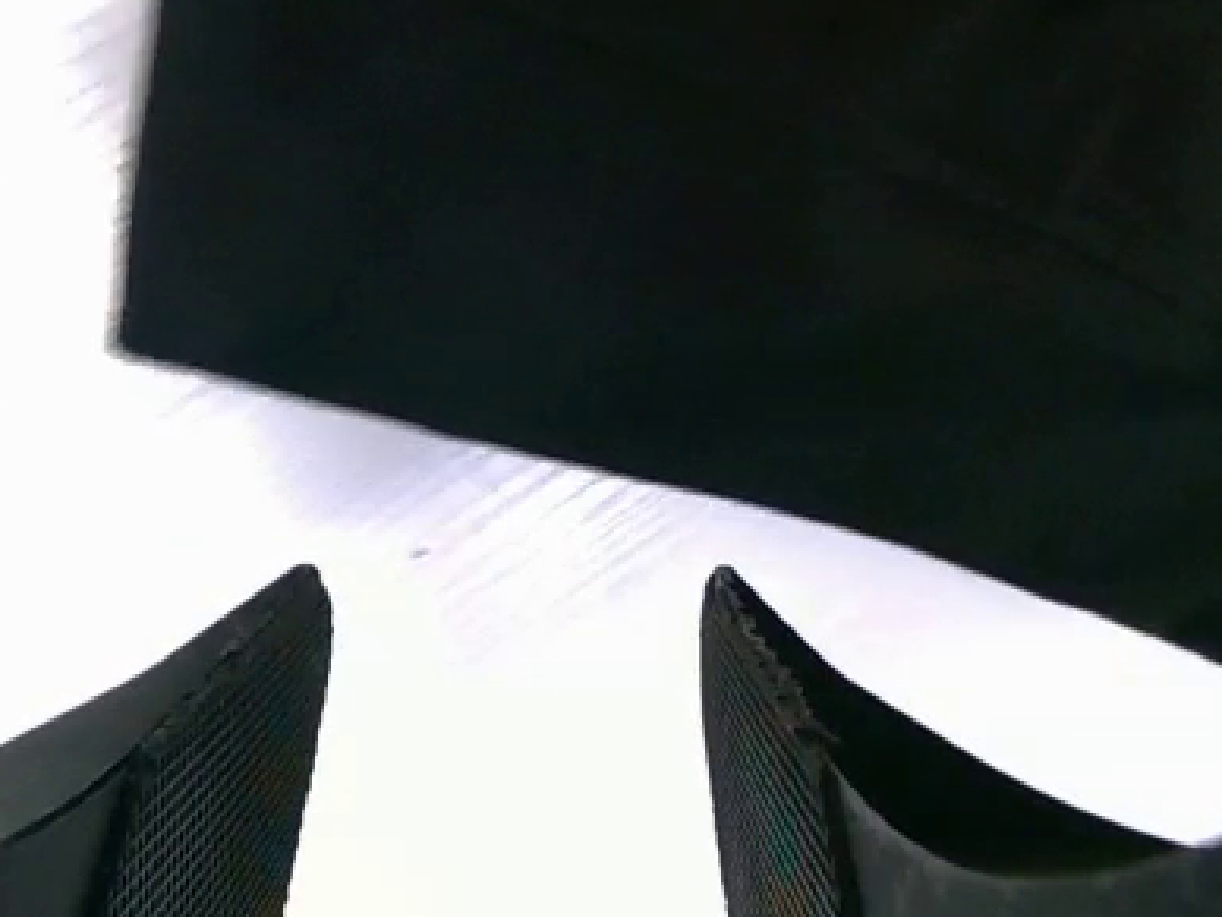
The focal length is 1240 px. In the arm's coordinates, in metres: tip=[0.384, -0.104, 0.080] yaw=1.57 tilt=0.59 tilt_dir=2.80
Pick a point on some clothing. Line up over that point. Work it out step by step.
Clothing: pixel (968, 121)
Spot straight below the gripper: (441, 423)
Gap right in the picture ~ 0.087 m
Gap up in the picture ~ 0.049 m
Picture right, in the arm's axes = (cos(yaw), sin(yaw)) = (cos(1.57), sin(1.57)) = (0.001, 1.000)
Picture up, in the arm's axes = (-sin(yaw), cos(yaw)) = (-1.000, 0.001)
Move = gap right * picture right + gap up * picture up = 0.087 * (0.001, 1.000) + 0.049 * (-1.000, 0.001) = (-0.049, 0.087) m
Target = tip + move = (0.384, -0.104) + (-0.049, 0.087) = (0.335, -0.017) m
Length of the move = sqrt((-0.049)**2 + 0.087**2) = 0.100 m
Already lined up (within 0.02 m)? 0.100 >= 0.02, so no
